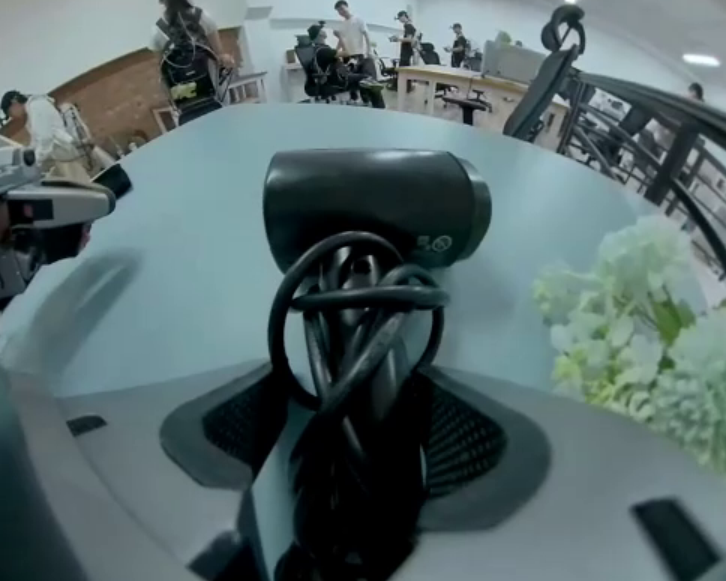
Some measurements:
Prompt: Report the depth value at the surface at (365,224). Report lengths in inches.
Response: 4.3 inches

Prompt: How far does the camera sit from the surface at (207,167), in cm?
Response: 25.8 centimeters

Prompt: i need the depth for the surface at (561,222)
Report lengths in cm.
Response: 18.3 centimeters

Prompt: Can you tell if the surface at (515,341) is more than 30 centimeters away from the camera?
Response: no

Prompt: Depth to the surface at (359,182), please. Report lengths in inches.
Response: 4.1 inches

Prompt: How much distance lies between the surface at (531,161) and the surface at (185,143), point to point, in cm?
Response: 65.7 centimeters

